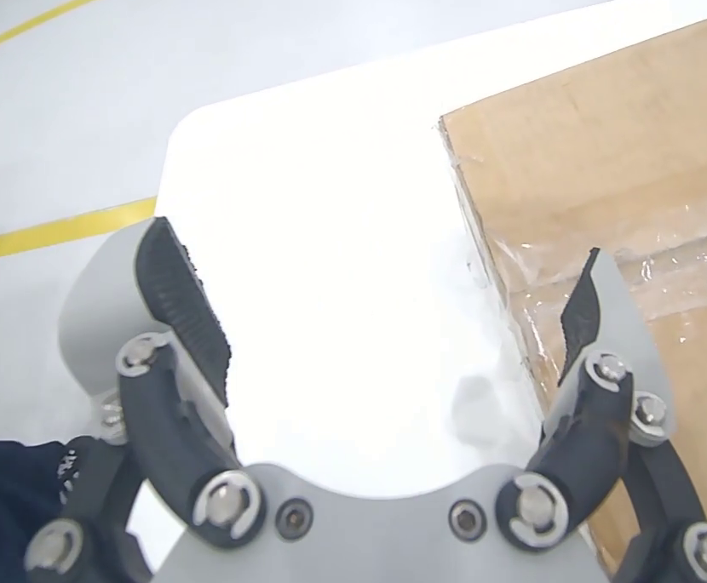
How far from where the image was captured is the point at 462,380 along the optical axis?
13.58 inches

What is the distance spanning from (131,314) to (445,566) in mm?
77

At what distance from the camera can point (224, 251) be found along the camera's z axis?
461 millimetres

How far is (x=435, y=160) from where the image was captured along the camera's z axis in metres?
0.403

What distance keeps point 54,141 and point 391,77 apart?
179.7 centimetres

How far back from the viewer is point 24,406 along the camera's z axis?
4.252ft

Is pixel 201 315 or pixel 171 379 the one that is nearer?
pixel 171 379

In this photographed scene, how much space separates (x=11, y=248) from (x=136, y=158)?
0.582 meters

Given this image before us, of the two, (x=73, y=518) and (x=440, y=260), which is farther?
(x=440, y=260)

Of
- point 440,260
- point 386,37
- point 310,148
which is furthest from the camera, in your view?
point 386,37

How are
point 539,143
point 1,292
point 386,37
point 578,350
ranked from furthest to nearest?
point 1,292 > point 386,37 > point 539,143 > point 578,350

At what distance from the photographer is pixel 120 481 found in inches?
3.42

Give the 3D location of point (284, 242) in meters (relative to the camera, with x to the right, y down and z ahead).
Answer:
(-0.073, -0.052, 0.437)

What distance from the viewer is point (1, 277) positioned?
149.7cm

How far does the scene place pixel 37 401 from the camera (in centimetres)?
128.5

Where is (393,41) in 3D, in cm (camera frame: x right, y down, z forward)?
(12.9, -83.6, 125.2)

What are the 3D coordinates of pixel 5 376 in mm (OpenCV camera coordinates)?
(-1106, 272, 1355)

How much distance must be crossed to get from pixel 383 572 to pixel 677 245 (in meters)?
0.195

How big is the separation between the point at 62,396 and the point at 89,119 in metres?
1.093

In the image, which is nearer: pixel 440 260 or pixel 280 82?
pixel 440 260

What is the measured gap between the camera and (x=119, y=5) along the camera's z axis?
1834mm

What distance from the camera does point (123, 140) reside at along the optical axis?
151.4 centimetres

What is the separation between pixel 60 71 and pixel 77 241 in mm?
1022
